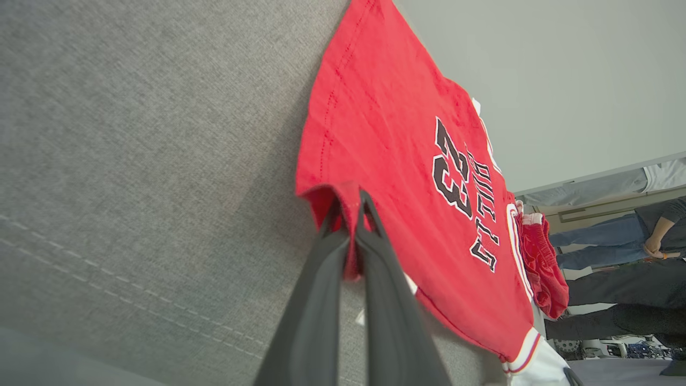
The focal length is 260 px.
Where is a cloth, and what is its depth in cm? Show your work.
Position in the image: (544, 274)
Endpoints: (527, 214), (557, 316)
Apparent size = sqrt((557 - 527)^2 + (316 - 214)^2) = 106 px
True size ≈ 18.3 cm
Distance from the camera = focal length * true size / apparent size = 260 * 18.3 / 106 = 44.9 cm
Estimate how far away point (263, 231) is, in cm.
13.0
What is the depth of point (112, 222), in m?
0.10
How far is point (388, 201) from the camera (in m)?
0.19
